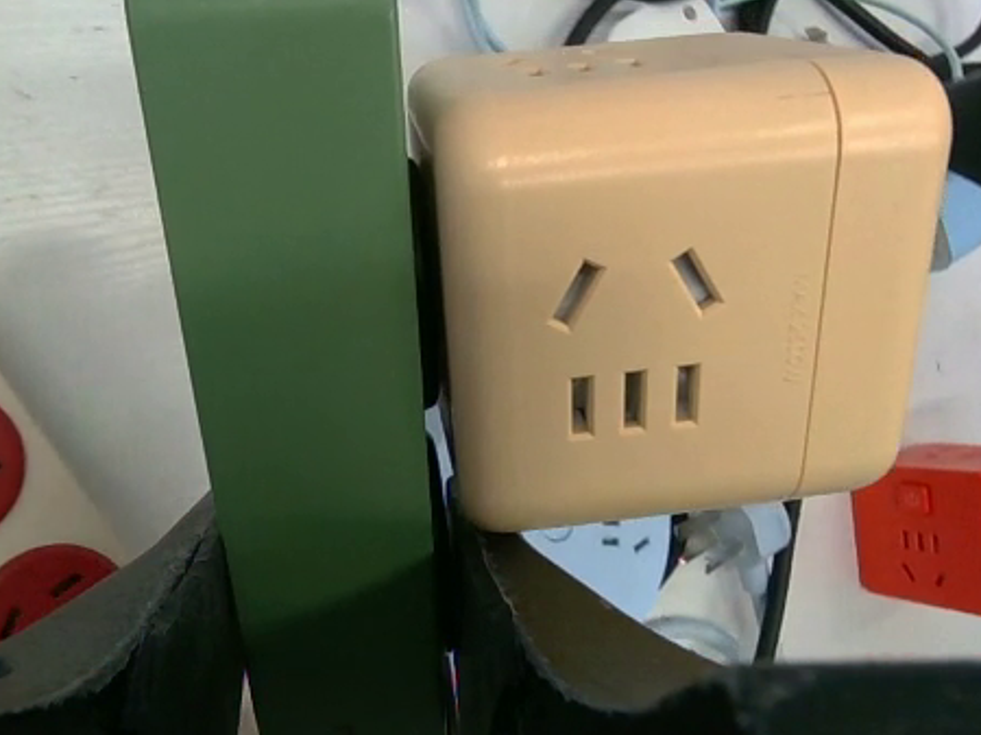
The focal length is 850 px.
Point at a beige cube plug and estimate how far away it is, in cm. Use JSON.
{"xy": [687, 223], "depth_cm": 9.1}
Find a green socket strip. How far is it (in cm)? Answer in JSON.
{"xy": [262, 20], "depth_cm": 8.6}
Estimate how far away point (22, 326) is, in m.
0.223
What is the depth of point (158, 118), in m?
0.088
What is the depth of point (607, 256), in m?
0.092
